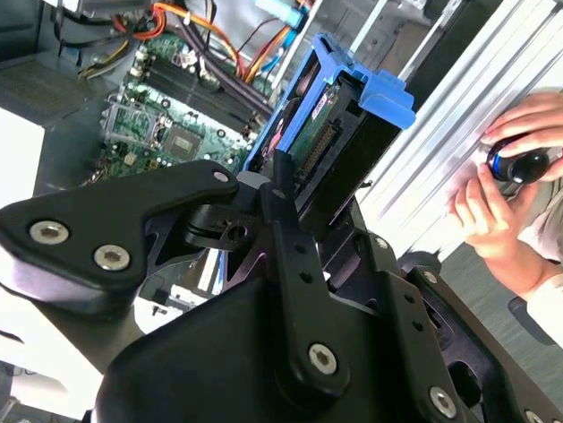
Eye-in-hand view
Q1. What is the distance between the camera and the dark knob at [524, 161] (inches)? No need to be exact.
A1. Roughly 16 inches.

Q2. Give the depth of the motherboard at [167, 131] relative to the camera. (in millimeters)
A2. Roughly 446 millimeters.

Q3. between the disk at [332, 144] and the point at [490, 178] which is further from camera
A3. The point at [490, 178], I'd say.

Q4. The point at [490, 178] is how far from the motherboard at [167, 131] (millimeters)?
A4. It comes to 416 millimeters.

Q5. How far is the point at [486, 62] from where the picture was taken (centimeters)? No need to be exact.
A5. I'd estimate 41 centimeters.

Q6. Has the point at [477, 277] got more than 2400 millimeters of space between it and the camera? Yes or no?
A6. No

